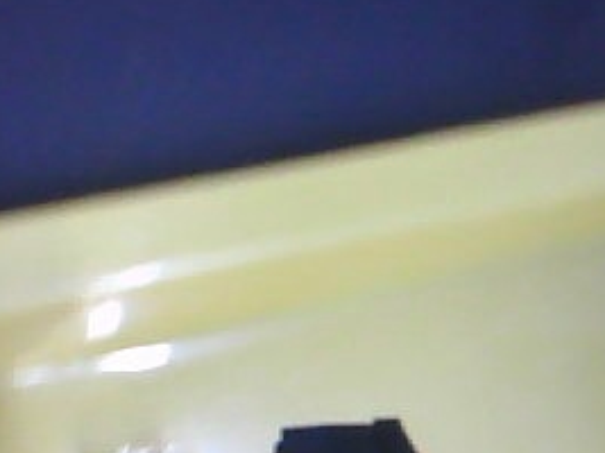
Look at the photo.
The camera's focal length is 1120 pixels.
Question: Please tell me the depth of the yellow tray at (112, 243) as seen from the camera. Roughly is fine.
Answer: 0.18 m

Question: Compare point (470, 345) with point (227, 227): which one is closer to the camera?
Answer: point (227, 227)

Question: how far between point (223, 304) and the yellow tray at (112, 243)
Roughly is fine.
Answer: 0.03 m

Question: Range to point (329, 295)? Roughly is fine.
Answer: 0.22 m

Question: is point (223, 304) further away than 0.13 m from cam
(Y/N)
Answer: Y

